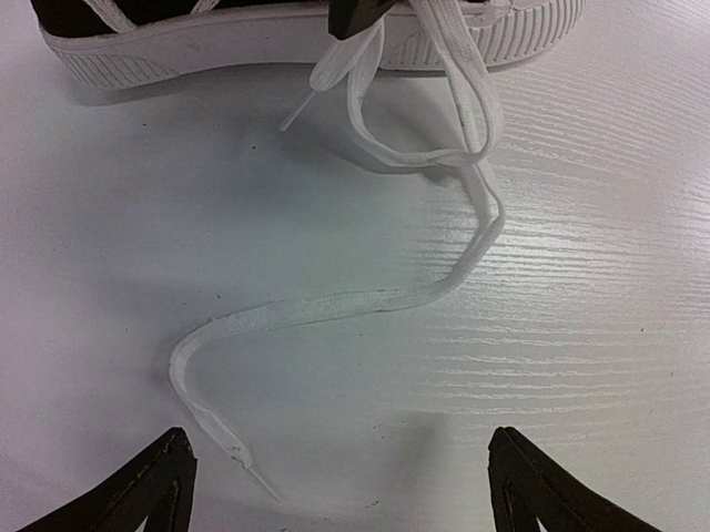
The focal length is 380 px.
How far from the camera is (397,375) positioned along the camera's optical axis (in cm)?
12.8

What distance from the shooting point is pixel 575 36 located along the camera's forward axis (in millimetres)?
137

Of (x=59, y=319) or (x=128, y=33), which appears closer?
(x=128, y=33)

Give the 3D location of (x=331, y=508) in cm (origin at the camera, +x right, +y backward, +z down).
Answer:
(-0.5, -12.4, 9.6)

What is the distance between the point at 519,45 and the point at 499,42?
1.1cm

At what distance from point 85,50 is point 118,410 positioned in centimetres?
15.0

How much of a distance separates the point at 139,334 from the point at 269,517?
90 millimetres

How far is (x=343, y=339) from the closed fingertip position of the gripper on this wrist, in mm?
45

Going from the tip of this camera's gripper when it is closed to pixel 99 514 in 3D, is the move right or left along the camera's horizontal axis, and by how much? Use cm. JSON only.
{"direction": "left", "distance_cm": 4.6}

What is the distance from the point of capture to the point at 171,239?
0.138m

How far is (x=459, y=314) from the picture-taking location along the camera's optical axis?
0.422ft

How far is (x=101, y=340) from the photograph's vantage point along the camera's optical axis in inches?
5.37

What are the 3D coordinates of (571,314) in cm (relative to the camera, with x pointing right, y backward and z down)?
(8.7, -12.6, 2.1)

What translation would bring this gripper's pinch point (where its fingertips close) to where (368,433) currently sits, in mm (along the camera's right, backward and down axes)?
(9, -33, 10)

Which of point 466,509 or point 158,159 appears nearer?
point 466,509

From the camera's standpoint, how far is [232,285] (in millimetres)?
135

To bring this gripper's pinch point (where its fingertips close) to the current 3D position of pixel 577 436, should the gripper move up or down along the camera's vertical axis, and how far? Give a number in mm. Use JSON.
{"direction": "down", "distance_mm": 18}

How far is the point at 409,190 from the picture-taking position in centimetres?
13.4

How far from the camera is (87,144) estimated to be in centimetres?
14.6

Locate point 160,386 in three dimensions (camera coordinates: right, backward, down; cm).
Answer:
(-7.3, -13.3, 5.0)

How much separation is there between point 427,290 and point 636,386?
103mm

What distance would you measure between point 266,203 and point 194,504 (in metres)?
0.129

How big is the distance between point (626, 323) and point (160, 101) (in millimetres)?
221

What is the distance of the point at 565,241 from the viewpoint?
12.9 cm
